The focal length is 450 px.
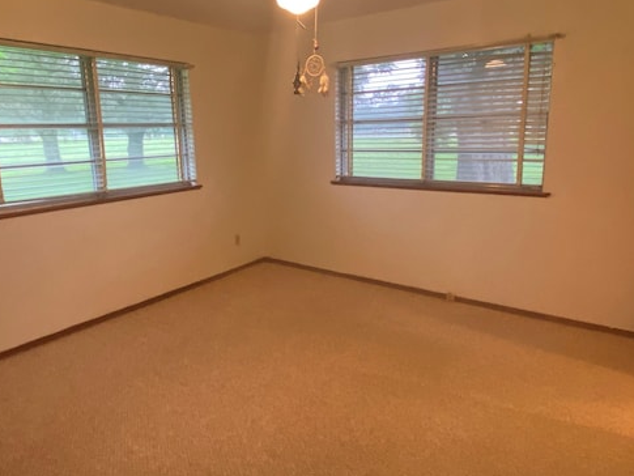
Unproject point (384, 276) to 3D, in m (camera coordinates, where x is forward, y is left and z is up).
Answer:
(4.26, -0.63, -0.35)

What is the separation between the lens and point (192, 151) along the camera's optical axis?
405cm

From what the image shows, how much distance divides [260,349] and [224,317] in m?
0.65

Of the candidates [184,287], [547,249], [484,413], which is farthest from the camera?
[184,287]

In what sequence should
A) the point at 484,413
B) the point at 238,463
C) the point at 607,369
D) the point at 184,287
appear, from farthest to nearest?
the point at 184,287 > the point at 607,369 > the point at 484,413 > the point at 238,463

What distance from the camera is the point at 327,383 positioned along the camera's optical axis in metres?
2.67

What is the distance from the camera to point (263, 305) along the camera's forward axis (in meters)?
3.84

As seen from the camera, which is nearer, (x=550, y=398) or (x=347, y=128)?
(x=550, y=398)

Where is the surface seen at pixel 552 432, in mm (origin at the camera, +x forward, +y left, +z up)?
(2267, -1123, -928)

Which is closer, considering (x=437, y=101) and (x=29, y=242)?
(x=29, y=242)

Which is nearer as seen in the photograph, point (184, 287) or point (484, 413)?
point (484, 413)

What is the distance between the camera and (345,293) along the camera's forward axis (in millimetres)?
4092

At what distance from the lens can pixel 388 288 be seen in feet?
13.8

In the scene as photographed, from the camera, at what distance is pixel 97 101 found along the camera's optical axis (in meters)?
3.26

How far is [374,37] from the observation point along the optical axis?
3804 millimetres

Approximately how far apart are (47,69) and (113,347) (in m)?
1.98

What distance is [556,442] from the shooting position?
2.20m

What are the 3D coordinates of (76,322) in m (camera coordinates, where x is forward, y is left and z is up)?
(3.35, 1.83, -0.64)

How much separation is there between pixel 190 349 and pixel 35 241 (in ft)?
4.28

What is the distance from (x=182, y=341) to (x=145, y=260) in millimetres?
963

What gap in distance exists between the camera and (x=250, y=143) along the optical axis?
4.62 m

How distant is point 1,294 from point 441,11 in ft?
12.3

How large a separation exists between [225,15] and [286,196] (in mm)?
1857
